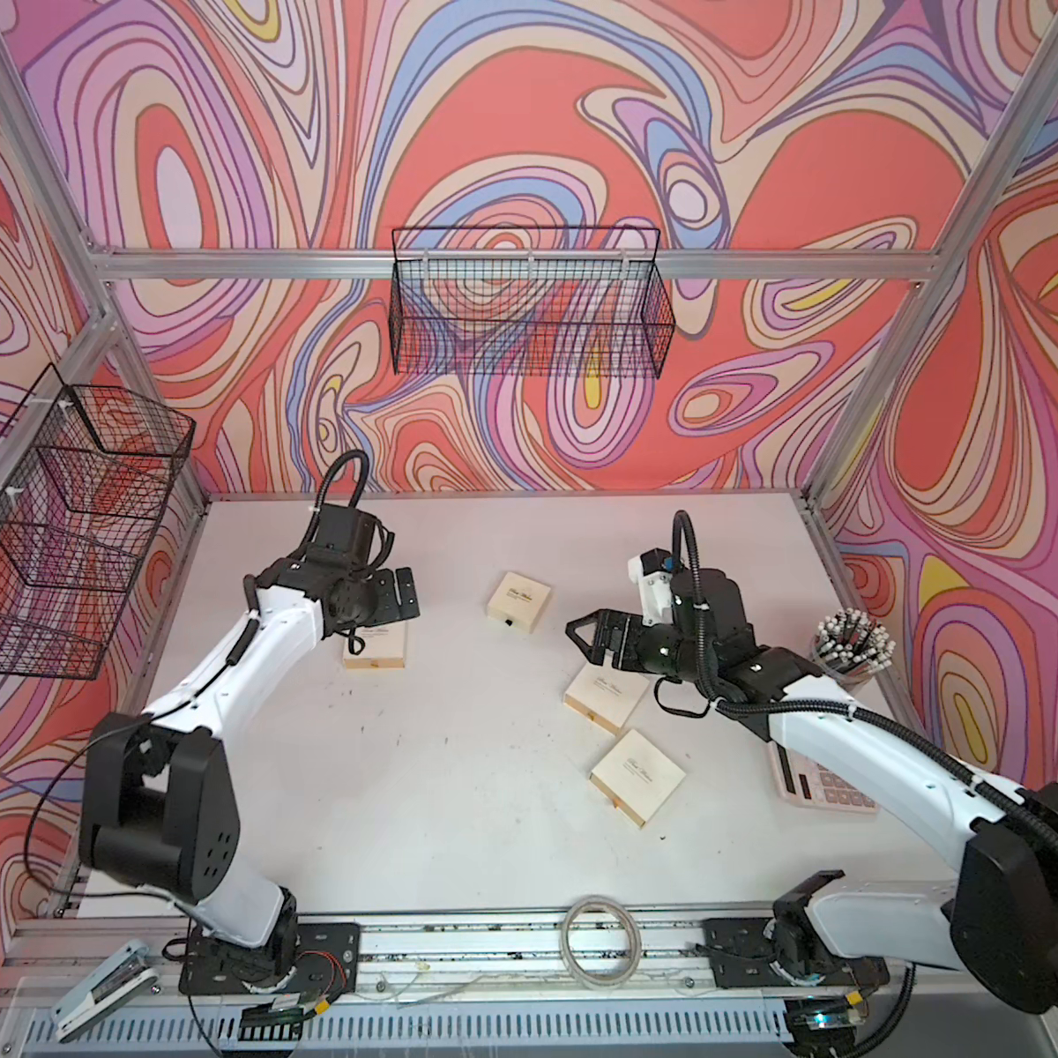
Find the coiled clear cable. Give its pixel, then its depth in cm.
(597, 898), 77.9 cm
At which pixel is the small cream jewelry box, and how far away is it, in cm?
(517, 601), 102.8 cm
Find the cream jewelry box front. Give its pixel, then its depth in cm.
(636, 775), 85.3 cm
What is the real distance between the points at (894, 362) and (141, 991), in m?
1.333
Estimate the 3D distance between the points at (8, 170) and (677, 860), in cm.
118.6
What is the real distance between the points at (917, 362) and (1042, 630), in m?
0.447
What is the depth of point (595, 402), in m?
1.116
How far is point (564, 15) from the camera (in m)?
0.737
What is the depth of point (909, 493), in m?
1.005
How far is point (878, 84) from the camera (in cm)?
76.7
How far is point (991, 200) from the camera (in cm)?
83.5
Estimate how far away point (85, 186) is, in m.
0.837
